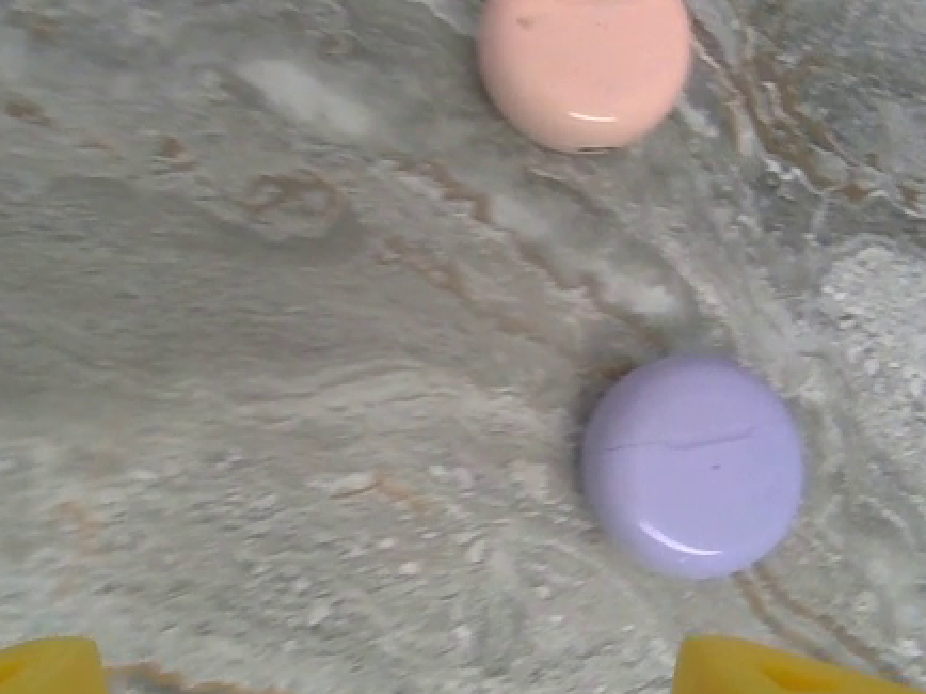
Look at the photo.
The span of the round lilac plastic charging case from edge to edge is 4.8 cm.
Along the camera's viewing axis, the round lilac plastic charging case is 18.0 cm out.
